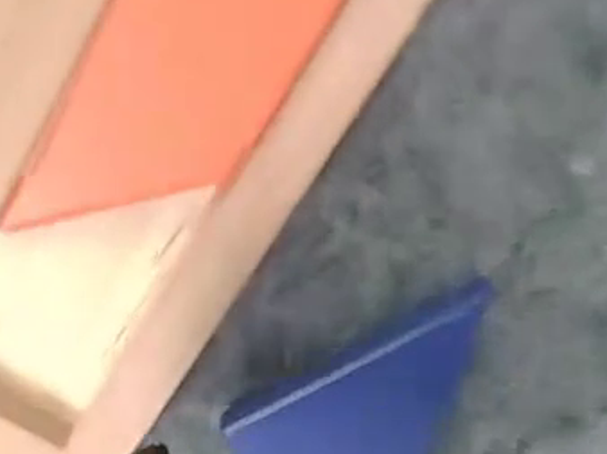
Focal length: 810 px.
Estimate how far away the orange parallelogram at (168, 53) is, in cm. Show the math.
True size ≈ 2.8 cm
Edges: (103, 12), (270, 118)
Apparent size = sqrt((270 - 103)^2 + (118 - 12)^2) = 198 px
Depth = focal length * true size / apparent size = 810 * 2.8 / 198 = 11.5 cm
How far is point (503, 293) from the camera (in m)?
0.139
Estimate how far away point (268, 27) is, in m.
0.113
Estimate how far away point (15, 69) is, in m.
0.118
